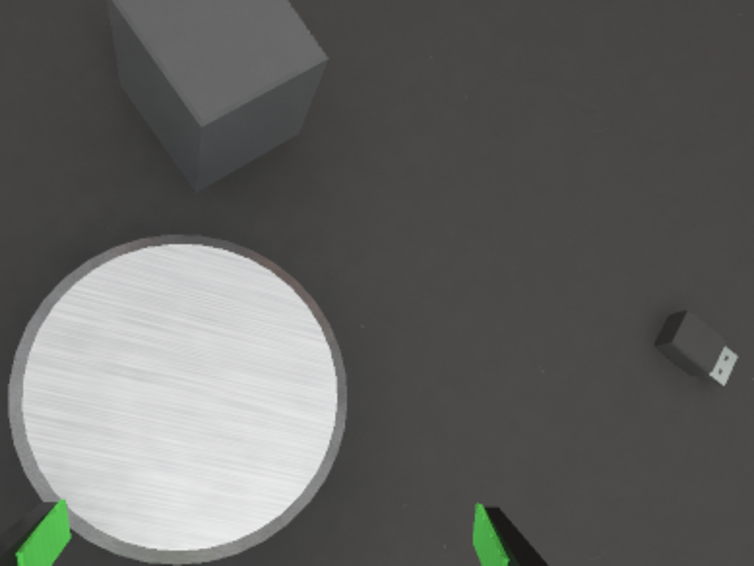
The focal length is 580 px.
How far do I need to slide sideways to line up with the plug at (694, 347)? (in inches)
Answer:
Close to 5.8 in to the right.
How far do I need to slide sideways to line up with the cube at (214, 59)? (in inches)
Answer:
Close to 0.7 in to the left.
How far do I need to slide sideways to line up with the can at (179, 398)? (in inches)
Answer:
Close to 1.0 in to the left.
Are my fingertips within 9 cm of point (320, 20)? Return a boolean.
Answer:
false
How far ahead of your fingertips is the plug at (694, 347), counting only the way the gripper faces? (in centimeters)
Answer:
The plug at (694, 347): 10.4 cm.
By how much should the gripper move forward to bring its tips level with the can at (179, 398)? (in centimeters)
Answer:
3.1 cm forward.
